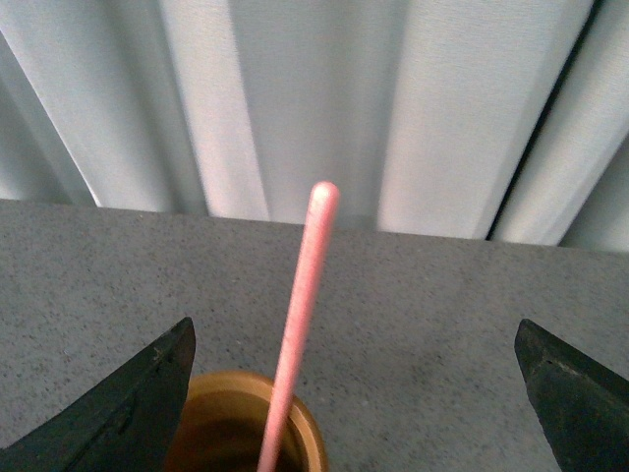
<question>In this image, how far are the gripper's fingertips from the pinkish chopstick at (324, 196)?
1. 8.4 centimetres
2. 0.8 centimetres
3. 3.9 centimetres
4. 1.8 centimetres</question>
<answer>3</answer>
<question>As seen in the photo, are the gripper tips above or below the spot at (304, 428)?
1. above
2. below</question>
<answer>1</answer>
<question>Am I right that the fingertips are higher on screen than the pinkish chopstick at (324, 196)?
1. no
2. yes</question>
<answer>1</answer>
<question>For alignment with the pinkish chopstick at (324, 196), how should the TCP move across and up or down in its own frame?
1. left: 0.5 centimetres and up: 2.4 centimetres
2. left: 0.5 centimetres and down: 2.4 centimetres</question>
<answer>1</answer>
